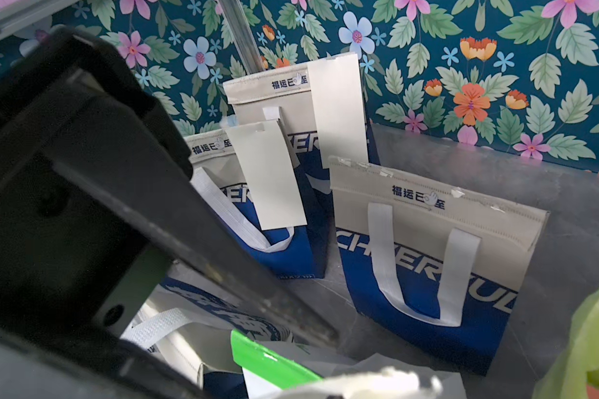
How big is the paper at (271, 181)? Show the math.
Real size ~ 13.7 cm
Edge pixels: (251, 124), (288, 226)
Size in pixels = sqrt((288 - 251)**2 + (226 - 124)**2) = 109 px
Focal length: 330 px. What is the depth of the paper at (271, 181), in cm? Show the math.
Depth = focal length * real size / size in pixels = 330 * 13.7 / 109 = 41.5 cm
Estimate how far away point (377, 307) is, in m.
0.444
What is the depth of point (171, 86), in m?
0.778
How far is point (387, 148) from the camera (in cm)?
73.9
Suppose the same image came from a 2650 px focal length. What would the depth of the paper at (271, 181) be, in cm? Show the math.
Depth = focal length * real size / size in pixels = 2650 * 13.7 / 109 = 333.1 cm
